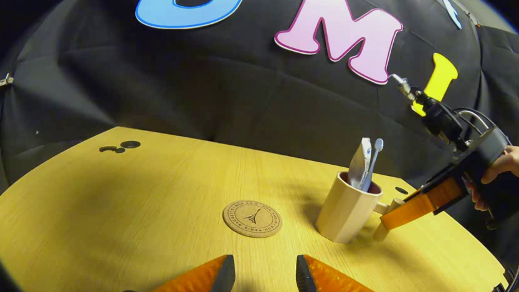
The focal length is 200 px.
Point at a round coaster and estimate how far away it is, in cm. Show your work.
Location: (252, 219)
Edges: (222, 213), (281, 224)
Apparent size = √((281 − 222)² + (224 − 213)²) = 60 px
Real size ≈ 9.1 cm
Distance = focal length × real size / apparent size = 200 × 9.1 / 60 = 30.3 cm
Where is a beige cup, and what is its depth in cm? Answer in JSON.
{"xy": [349, 206], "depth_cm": 25.8}
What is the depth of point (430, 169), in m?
0.699
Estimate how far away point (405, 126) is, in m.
0.563
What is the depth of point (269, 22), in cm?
35.1
